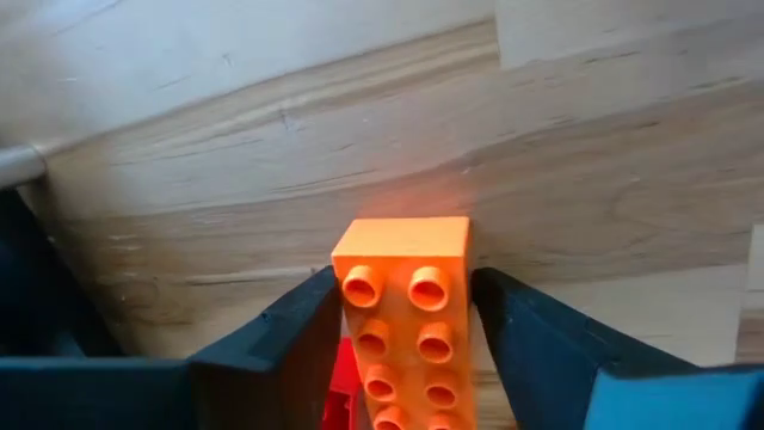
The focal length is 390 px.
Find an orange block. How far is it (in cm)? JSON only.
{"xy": [399, 257], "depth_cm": 8.7}
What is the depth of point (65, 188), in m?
0.13
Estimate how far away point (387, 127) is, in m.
0.09
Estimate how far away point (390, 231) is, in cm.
9.8
